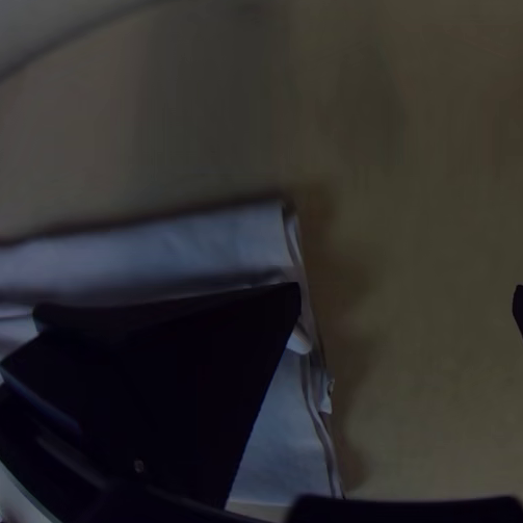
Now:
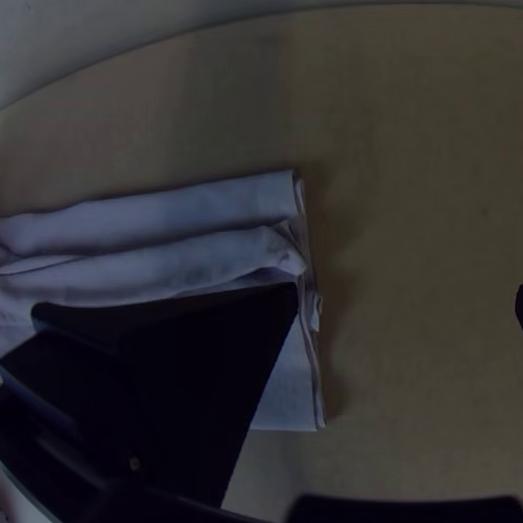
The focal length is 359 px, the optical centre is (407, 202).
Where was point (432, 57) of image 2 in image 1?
[465, 34]
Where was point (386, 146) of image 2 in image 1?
[409, 161]
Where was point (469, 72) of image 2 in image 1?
[513, 56]
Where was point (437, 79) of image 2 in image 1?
[473, 65]
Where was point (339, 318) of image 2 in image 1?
[355, 392]
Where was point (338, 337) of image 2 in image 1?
[355, 413]
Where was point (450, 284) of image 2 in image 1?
[491, 344]
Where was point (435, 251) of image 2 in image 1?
[473, 305]
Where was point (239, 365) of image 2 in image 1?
on the gripper
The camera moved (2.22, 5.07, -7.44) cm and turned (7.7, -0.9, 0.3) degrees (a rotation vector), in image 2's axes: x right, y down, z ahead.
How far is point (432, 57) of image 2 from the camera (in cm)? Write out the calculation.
Same point in image 1: (465, 34)
Lens distortion: too large to triangulate
Estimated depth ≈ 32.8 cm
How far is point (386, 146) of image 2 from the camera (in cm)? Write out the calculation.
Same point in image 1: (409, 161)
Lens distortion: small
With the camera's turn undone = (409, 161) rotated by (-7.7, 0.9, -0.3) degrees = (415, 209)
Disparity in y = 209 - 146 = 63 px
Pixels from centre = 209 - 202 = 7 px
Depth = (focal length · move down - pixels from centre · move ahead) / disparity = (359 · 5.07 - 7 · (-7.44)) / 63 = (1820.13 - (-52.08)) / 63 = 1872.21 / 63 = 29.7 cm
